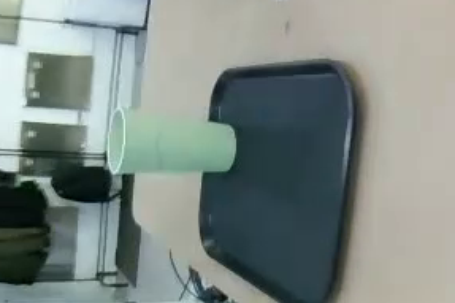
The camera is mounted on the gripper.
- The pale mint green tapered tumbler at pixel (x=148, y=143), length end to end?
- 168 mm
